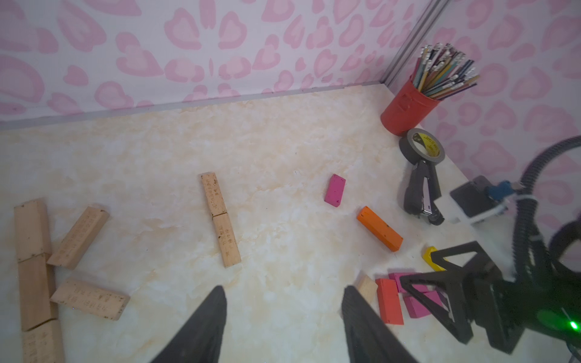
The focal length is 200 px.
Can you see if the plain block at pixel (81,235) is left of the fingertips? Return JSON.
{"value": true}
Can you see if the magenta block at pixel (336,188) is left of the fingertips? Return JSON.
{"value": false}
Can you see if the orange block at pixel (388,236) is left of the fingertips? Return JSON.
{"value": false}
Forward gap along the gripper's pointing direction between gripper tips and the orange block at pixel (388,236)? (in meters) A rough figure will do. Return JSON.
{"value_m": 0.23}
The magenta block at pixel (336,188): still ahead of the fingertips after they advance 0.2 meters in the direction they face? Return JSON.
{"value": true}
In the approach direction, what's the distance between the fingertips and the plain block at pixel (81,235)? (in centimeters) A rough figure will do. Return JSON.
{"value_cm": 15}
